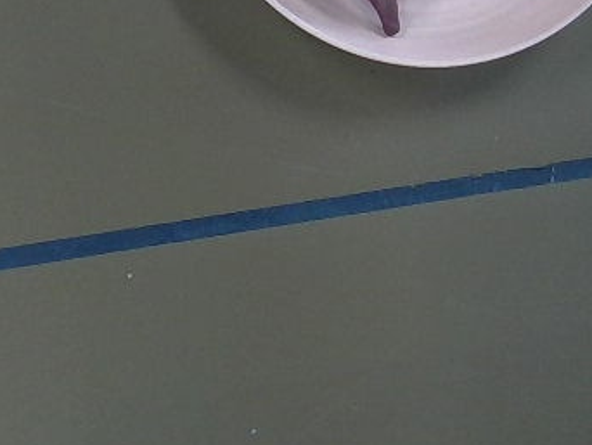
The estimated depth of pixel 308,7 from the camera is 362mm.
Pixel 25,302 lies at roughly 379mm from the camera.
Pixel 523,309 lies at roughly 412mm from the camera.
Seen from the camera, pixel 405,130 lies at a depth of 399mm.
